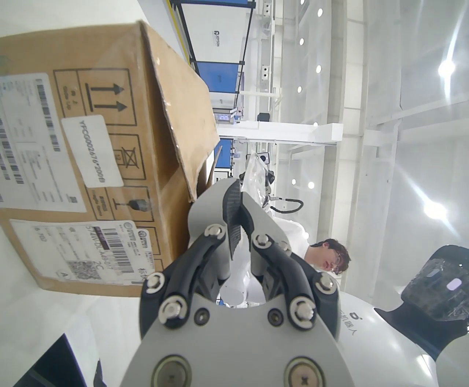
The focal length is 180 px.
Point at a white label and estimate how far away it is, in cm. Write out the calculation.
Pixel: (87, 135)
Endpoints: (81, 116), (103, 187)
Span in pixels = √((103 - 81)² + (187 - 116)²) = 74 px
Real span ≈ 4.9 cm
Distance from the camera = focal length · real span / span in pixels = 180 · 4.9 / 74 = 11.9 cm
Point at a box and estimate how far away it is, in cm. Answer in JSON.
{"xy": [108, 131], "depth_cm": 11.1}
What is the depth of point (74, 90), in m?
0.098
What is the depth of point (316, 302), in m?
0.065
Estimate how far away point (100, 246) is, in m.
0.154
